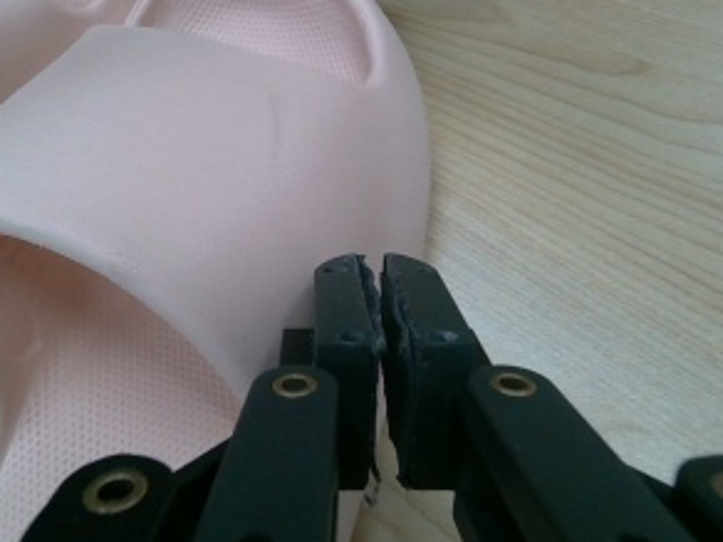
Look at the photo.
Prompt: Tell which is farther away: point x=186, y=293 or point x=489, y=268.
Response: point x=489, y=268

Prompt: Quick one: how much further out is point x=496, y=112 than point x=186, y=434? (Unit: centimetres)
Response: 2.6 centimeters

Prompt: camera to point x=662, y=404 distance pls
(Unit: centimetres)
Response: 13.4 centimeters

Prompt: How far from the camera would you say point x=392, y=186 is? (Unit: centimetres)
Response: 13.8 centimeters

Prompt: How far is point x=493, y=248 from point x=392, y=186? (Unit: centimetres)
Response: 3.7 centimeters

